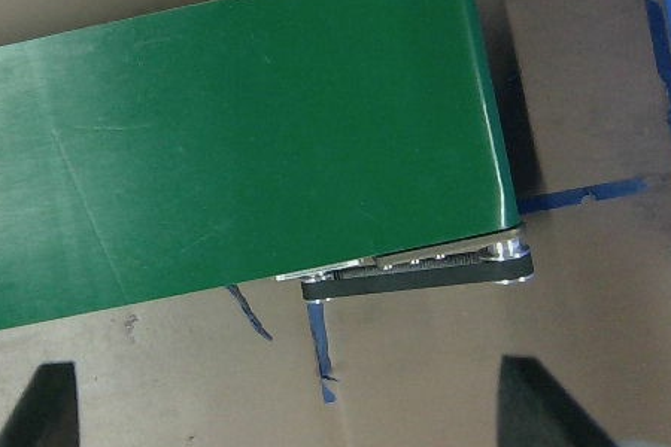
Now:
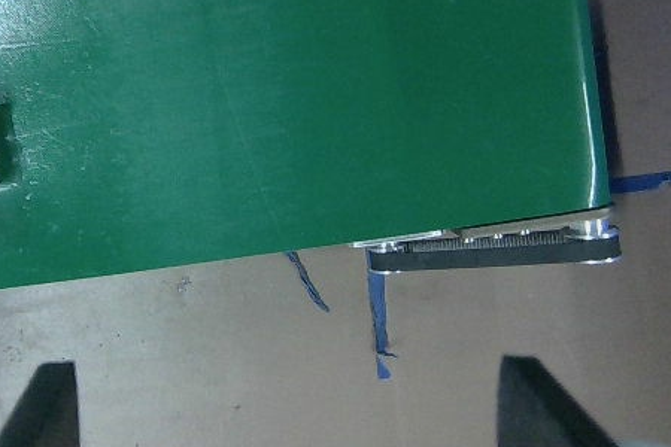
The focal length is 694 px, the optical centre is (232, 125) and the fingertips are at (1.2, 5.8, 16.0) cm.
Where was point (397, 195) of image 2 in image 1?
[312, 229]
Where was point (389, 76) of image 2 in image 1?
[293, 120]
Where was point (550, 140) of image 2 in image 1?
[455, 171]
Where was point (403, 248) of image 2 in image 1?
[331, 276]
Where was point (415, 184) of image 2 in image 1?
[327, 217]
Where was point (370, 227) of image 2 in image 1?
[289, 261]
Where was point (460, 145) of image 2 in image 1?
[367, 179]
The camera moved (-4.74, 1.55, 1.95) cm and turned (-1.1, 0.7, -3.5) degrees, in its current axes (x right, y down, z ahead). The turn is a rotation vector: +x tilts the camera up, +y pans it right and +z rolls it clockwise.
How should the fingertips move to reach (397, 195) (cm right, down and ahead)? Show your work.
Match in image 1: (312, 229)
Lens distortion: small
With the camera's turn undone = (312, 229) rotated by (1.1, -0.7, 3.5) degrees = (297, 220)
Parallax in x = 297 - 397 = -100 px
Pixels from centre = 297 - 232 = 65 px
Depth = (focal length · move right - pixels from centre · move ahead) / parallax = (694 · (-4.74) - 65 · 1.95) / (-100) = (-3289.56 - 126.75) / (-100) = -3416.31 / (-100) = 34.2 cm
Right of the camera = (x - centre x) · depth / focal length = (397 - 232) · 34.2 / 694 = 8.1 cm
Down from the camera = (y - centre y) · depth / focal length = (195 - 125) · 34.2 / 694 = 3.4 cm
Offset = (right, down, depth) - fingertips = (8.1, 3.4, 34.2) - (1.2, 5.8, 16.0) = (6.9, -2.4, 18.2) cm
Is that point where the fingertips would close? no
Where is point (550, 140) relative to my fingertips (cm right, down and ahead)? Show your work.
Match in image 1: (455, 171)
Lens distortion: small
With the camera's turn undone = (455, 171) rotated by (1.1, -0.7, 3.5) degrees = (443, 171)
Parallax in x = 443 - 550 = -107 px
Pixels from centre = 443 - 232 = 211 px
Depth = (focal length · move right - pixels from centre · move ahead) / parallax = (694 · (-4.74) - 211 · 1.95) / (-107) = (-3289.56 - 411.45) / (-107) = -3701.01 / (-107) = 34.6 cm
Right of the camera = (x - centre x) · depth / focal length = (550 - 232) · 34.6 / 694 = 15.9 cm
Down from the camera = (y - centre y) · depth / focal length = (140 - 125) · 34.6 / 694 = 0.7 cm
Offset = (right, down, depth) - fingertips = (15.9, 0.7, 34.6) - (1.2, 5.8, 16.0) = (14.7, -5.1, 18.6) cm
Is that point where the fingertips would close? no
